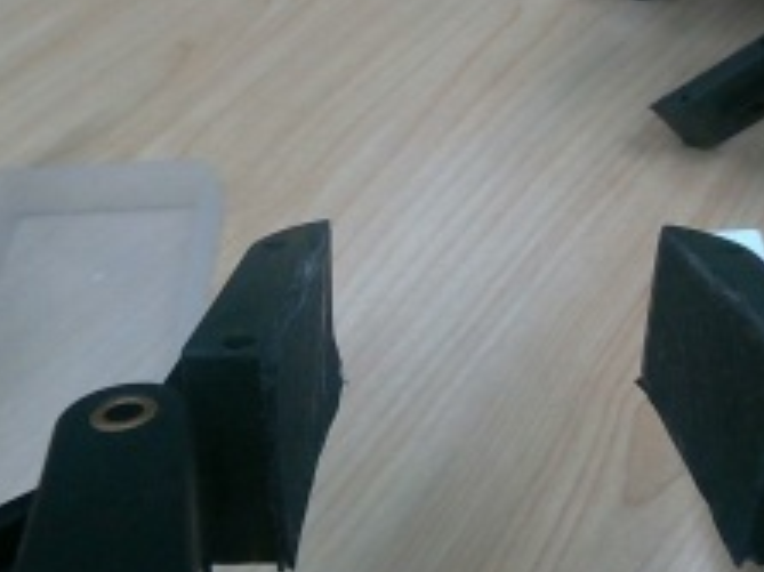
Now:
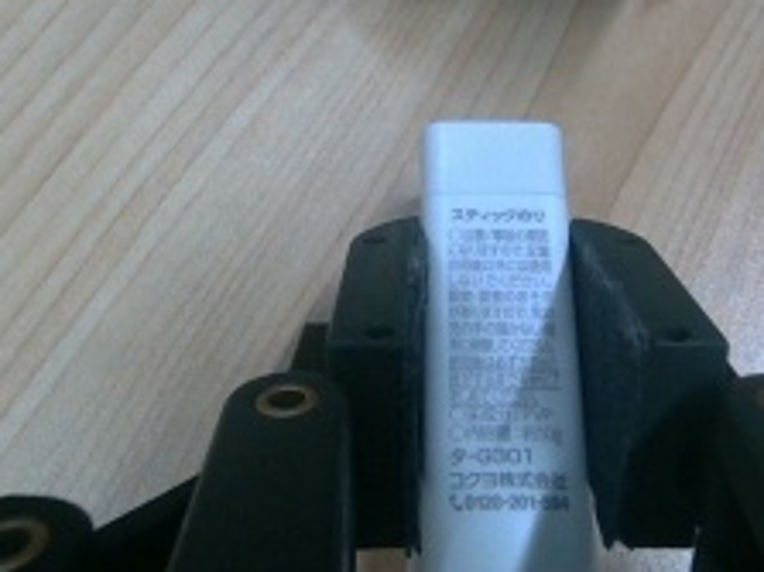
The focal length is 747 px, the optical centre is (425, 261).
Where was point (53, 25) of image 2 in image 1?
[479, 157]
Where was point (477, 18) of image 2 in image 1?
[723, 177]
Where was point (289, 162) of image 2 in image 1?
[619, 242]
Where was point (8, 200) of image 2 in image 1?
[465, 244]
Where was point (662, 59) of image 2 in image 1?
out of view
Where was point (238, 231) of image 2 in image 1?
[593, 274]
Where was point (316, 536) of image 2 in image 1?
on the gripper
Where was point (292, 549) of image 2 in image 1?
on the gripper
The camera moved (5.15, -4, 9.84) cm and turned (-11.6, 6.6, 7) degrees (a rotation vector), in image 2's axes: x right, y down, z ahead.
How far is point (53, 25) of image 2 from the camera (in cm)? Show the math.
Match in image 1: (479, 157)
Lens distortion: small
Corrected for the turn = (479, 157) rotated by (11.6, -6.6, -7) degrees = (370, -4)
Parallax in x = 370 - 53 = 317 px
Pixels from centre = 370 - 425 = -55 px
Depth = (focal length * move right - pixels from centre * move ahead) / parallax = (747 * 5.15 - (-55) * 9.84) / 317 = (3847.05 - (-541.2)) / 317 = 4388.25 / 317 = 13.8 cm
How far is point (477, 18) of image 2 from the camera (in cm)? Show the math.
Match in image 1: (723, 177)
Lens distortion: small
Corrected for the turn = (723, 177) rotated by (11.6, -6.6, -7) degrees = (617, -7)
Parallax in x = 617 - 477 = 140 px
Pixels from centre = 617 - 425 = 192 px
Depth = (focal length * move right - pixels from centre * move ahead) / parallax = (747 * 5.15 - 192 * 9.84) / 140 = (3847.05 - 1889.28) / 140 = 1957.77 / 140 = 14.0 cm
